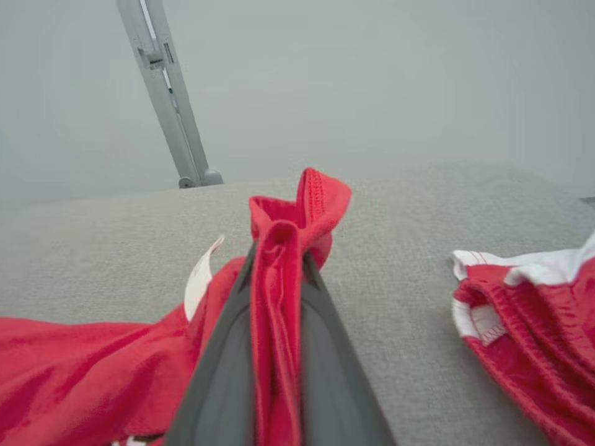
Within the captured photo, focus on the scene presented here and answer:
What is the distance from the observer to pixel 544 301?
0.497 feet

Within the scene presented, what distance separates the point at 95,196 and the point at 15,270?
1.697ft

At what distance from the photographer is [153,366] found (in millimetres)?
143

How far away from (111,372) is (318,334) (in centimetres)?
12.4

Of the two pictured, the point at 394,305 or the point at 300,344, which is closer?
the point at 300,344

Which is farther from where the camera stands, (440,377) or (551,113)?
(551,113)

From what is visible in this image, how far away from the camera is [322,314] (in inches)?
2.83

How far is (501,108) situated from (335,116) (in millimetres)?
319

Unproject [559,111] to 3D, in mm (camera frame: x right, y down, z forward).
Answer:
(511, -219, 626)

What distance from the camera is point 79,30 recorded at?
50.3cm

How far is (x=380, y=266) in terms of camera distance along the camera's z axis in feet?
0.75

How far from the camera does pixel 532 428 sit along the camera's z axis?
0.14 metres

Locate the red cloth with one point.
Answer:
[26,371]

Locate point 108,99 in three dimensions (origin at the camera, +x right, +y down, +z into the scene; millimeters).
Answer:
(-379, -250, 575)

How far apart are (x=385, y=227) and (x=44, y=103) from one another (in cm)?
71.5

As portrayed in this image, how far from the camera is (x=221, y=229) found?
0.28 metres

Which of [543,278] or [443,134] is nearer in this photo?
[543,278]

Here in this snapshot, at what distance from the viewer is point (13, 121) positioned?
587 millimetres
